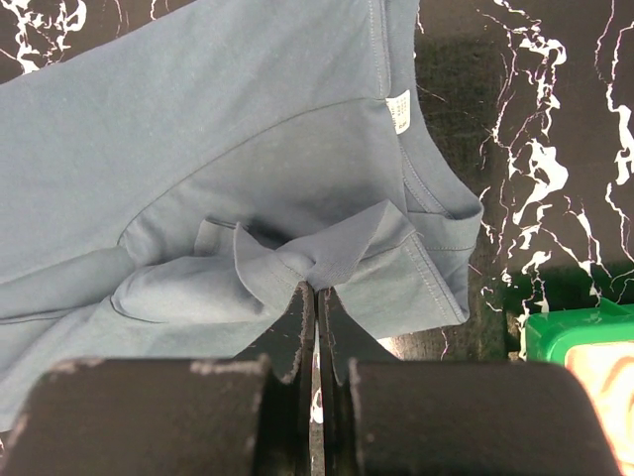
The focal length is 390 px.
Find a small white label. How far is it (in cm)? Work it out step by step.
Location: (399, 104)
Opposite edges: (398, 96), (398, 133)
Size in the image = 133 - 96 = 37 px
Real size ≈ 2.5 cm
Depth = focal length × real size / size in the image = 390 × 2.5 / 37 = 26.4 cm
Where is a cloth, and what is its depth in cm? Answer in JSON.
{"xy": [212, 161], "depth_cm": 27.3}
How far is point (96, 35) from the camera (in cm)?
26.6
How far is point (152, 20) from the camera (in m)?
0.263
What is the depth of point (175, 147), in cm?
27.3
